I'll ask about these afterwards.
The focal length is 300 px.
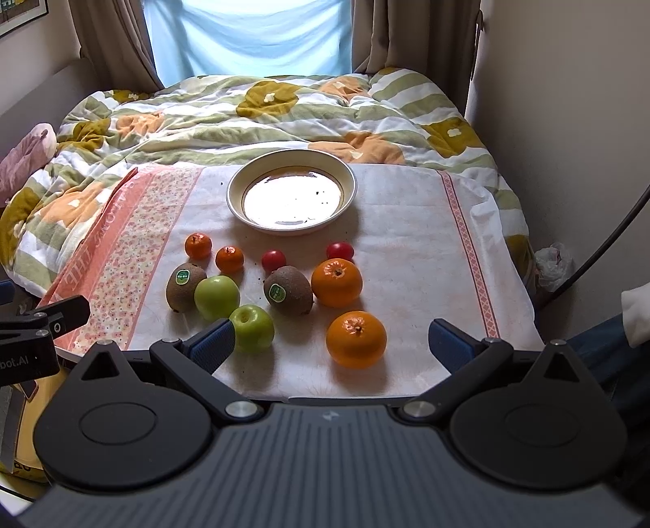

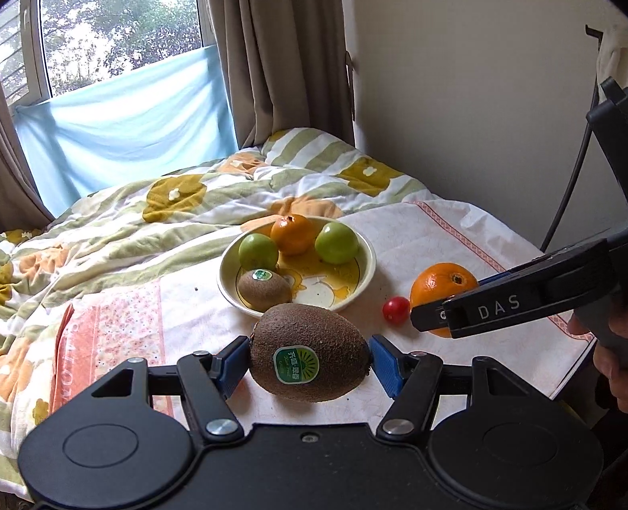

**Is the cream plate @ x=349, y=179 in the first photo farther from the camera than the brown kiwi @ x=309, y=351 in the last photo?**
yep

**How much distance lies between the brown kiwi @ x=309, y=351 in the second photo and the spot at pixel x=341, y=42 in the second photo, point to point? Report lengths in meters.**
1.560m

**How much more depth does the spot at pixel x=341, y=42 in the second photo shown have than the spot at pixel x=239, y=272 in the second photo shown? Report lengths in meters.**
0.814m

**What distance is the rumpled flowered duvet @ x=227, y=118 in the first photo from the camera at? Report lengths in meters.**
1.029m

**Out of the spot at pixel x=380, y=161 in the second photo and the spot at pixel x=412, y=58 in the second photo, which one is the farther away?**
the spot at pixel x=380, y=161 in the second photo

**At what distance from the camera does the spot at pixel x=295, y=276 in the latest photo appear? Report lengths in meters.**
0.388m

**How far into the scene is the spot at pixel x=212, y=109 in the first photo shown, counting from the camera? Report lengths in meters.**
1.071m

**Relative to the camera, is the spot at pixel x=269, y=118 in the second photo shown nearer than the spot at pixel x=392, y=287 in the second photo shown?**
nope

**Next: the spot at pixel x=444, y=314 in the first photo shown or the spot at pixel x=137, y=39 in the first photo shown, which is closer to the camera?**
the spot at pixel x=444, y=314 in the first photo shown

